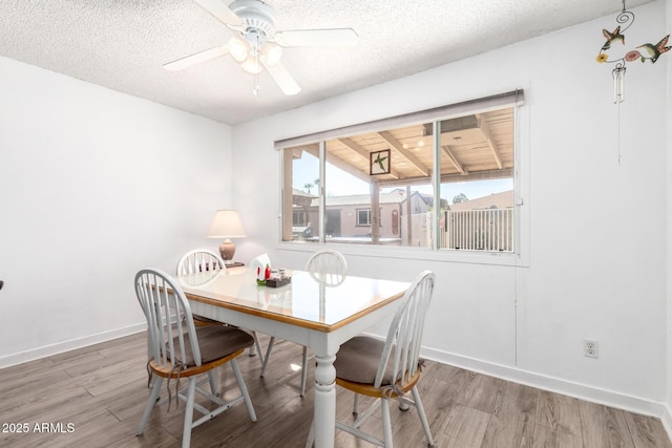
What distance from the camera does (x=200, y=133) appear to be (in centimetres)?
388

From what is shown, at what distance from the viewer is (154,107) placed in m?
3.42

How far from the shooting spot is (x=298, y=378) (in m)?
2.29

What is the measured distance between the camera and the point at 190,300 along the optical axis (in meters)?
1.75

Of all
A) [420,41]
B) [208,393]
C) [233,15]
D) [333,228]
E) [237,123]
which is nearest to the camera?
[233,15]

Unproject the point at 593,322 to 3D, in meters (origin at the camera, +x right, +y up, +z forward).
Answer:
(1.64, -0.63, 2.01)

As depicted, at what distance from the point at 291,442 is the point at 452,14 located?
8.63 feet

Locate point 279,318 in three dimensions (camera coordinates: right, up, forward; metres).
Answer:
(-0.24, -0.41, 1.38)

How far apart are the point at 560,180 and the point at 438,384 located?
1614 millimetres

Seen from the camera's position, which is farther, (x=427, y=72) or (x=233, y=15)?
(x=427, y=72)

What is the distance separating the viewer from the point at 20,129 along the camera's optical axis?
257 centimetres

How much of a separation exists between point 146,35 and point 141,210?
5.83 ft

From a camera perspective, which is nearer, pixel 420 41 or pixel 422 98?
pixel 420 41

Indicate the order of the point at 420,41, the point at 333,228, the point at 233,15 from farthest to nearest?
the point at 333,228 > the point at 420,41 > the point at 233,15

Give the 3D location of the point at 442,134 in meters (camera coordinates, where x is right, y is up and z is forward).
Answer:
(0.90, 0.75, 2.67)

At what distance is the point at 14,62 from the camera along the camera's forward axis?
99.7 inches

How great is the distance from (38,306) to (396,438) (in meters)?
3.02

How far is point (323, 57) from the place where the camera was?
2.48 meters

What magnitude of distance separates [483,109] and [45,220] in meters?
3.69

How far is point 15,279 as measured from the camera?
101 inches

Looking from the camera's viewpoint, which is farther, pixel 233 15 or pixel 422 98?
pixel 422 98

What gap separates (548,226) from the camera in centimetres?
215

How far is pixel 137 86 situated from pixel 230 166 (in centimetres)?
143
